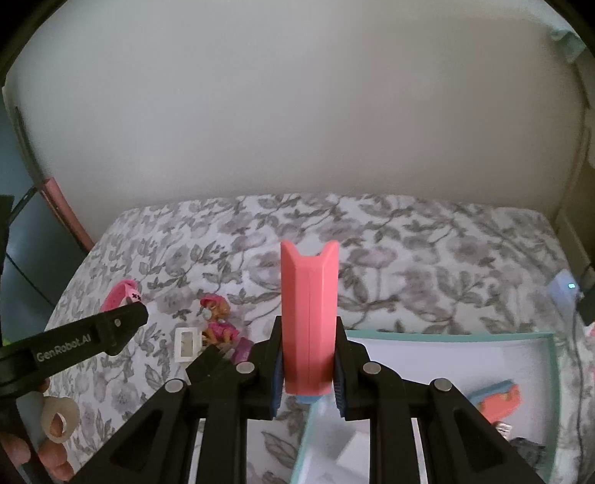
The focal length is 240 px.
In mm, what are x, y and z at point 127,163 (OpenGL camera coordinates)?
(-554, 267, -594)

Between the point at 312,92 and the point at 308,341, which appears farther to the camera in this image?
the point at 312,92

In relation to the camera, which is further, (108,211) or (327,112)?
(108,211)

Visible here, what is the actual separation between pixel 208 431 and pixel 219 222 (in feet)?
1.518

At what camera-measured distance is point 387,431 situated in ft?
0.139

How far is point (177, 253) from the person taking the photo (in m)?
0.439

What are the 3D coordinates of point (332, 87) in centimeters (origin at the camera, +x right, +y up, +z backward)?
(5.8, 27.6, -35.4)

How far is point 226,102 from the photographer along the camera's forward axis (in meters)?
0.417

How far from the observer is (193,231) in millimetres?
482

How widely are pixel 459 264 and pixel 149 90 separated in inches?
29.28

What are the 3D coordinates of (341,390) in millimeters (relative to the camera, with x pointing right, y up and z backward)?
(14, -49, -67)

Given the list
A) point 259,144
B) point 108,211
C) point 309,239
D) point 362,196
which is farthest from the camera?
point 108,211

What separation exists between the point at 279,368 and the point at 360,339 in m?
0.178

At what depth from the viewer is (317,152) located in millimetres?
450

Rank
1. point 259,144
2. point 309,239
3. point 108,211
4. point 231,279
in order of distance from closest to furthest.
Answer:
point 231,279 → point 309,239 → point 259,144 → point 108,211

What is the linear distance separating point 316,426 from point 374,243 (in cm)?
26.1

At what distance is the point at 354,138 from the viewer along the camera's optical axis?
409mm

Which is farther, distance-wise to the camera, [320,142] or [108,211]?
[108,211]

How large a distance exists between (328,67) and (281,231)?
0.310m

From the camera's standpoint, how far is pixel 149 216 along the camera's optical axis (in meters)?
0.607

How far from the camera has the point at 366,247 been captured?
0.341m

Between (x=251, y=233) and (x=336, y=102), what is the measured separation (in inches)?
11.29

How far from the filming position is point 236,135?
0.466m
